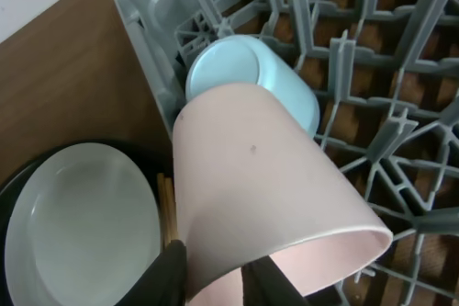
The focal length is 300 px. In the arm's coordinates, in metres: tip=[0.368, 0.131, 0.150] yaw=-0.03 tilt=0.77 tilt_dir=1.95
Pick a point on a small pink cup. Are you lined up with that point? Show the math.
Small pink cup: at (261, 184)
Where the gripper would land if lowered straight down: (211, 255)
Error right in the picture ≈ 0.017 m
Error up in the picture ≈ 0.023 m
Picture right, in the arm's axes = (cos(yaw), sin(yaw)) = (cos(-0.03), sin(-0.03)) = (1.000, -0.030)
Picture up, in the arm's axes = (-sin(yaw), cos(yaw)) = (0.030, 1.000)
Move = error right × picture right + error up × picture up = 0.017 × (1.000, -0.030) + 0.023 × (0.030, 1.000) = (0.018, 0.022) m
Goal = tip + move = (0.368, 0.131) + (0.018, 0.022) = (0.386, 0.153) m
Distance to move = √(0.018² + 0.022²) = 0.028 m
Lined up (within 0.02 m)? 0.028 ≥ 0.02, so no
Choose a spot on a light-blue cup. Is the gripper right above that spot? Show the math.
Light-blue cup: at (241, 73)
Where the gripper would land if lowered straight down: (211, 255)
Error right in the picture ≈ -0.004 m
Error up in the picture ≈ 0.093 m
Picture right, in the arm's axes = (cos(yaw), sin(yaw)) = (cos(-0.03), sin(-0.03)) = (1.000, -0.030)
Picture up, in the arm's axes = (-sin(yaw), cos(yaw)) = (0.030, 1.000)
Move = error right × picture right + error up × picture up = -0.004 × (1.000, -0.030) + 0.093 × (0.030, 1.000) = (-0.001, 0.093) m
Goal = tip + move = (0.368, 0.131) + (-0.001, 0.093) = (0.367, 0.224) m
Distance to move = √((-0.001)² + 0.093²) = 0.093 m
Lined up (within 0.02 m)? 0.093 ≥ 0.02, so no
